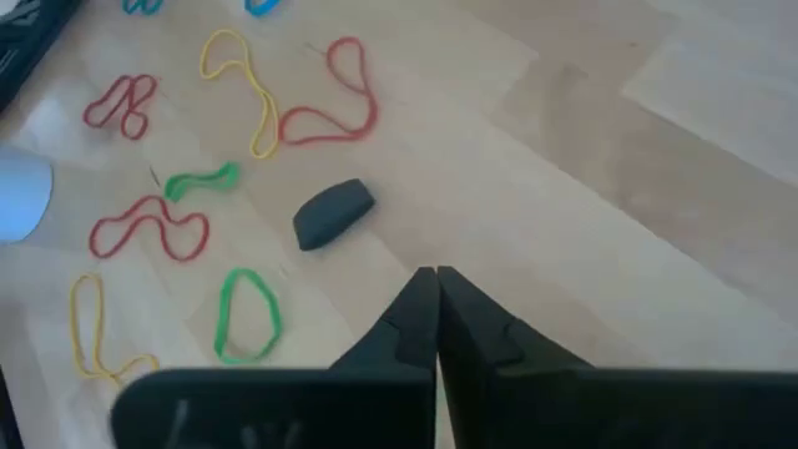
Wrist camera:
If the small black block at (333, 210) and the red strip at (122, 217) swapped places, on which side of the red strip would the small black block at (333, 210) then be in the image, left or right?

left

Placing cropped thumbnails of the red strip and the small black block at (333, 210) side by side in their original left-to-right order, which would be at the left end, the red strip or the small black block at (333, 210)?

the red strip

